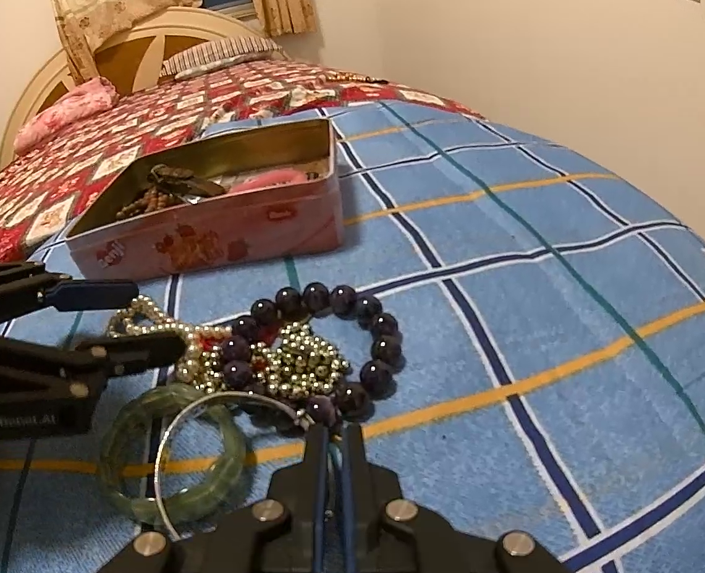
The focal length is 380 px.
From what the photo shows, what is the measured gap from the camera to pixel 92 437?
5.41 inches

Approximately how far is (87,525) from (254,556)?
10.8 cm

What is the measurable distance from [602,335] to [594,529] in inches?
3.77

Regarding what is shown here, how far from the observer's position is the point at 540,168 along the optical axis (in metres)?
0.289

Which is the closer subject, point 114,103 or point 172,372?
point 172,372

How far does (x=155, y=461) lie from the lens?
13.0 cm

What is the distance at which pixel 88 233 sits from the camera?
0.207 metres

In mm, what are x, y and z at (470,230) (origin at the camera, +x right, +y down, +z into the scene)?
(75, -37, 233)

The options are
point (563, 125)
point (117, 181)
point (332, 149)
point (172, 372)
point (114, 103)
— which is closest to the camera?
point (172, 372)

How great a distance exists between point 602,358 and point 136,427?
215 millimetres

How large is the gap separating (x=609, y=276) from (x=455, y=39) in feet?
5.933

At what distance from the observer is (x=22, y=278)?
0.156 metres

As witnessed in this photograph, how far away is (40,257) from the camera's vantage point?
0.898 feet

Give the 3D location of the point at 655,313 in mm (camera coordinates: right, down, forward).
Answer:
(164, 7, 156)

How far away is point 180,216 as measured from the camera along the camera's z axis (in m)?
0.210

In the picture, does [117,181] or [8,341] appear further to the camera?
[117,181]

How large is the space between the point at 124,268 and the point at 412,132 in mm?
298

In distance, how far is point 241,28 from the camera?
1.771 metres

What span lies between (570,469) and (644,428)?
0.040 m

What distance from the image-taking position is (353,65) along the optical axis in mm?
2269

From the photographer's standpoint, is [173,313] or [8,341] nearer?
[8,341]

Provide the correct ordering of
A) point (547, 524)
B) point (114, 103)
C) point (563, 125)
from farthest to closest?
point (114, 103) → point (563, 125) → point (547, 524)

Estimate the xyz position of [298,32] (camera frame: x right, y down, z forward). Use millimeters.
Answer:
(-294, -1560, 1906)
